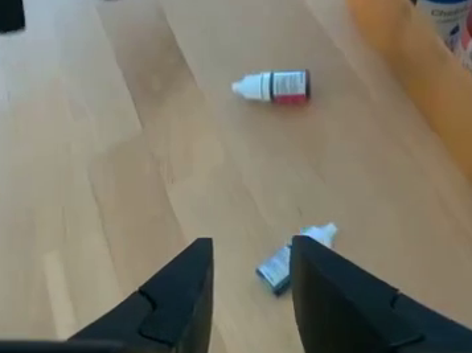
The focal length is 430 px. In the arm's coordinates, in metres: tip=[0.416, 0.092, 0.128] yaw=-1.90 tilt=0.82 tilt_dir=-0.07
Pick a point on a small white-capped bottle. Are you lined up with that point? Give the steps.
Small white-capped bottle: at (274, 86)
Where the gripper would land if it went straight down: (289, 323)
Error right in the picture ≈ 0.006 m (measured parallel to the ground, though from here the point appears left of the landing spot)
Error up in the picture ≈ 0.138 m
Picture right, in the arm's axes = (cos(yaw), sin(yaw)) = (cos(-1.90), sin(-1.90)) = (-0.323, -0.946)
Picture up, in the arm's axes = (-sin(yaw), cos(yaw)) = (0.946, -0.323)
Move = error right × picture right + error up × picture up = 0.006 × (-0.323, -0.946) + 0.138 × (0.946, -0.323) = (0.129, -0.050) m
New position = tip + move = (0.416, 0.092) + (0.129, -0.050) = (0.545, 0.042) m
Length of the move = √(0.129² + (-0.050)²) = 0.138 m
Lined up (within 0.02 m)? 0.138 ≥ 0.02, so no
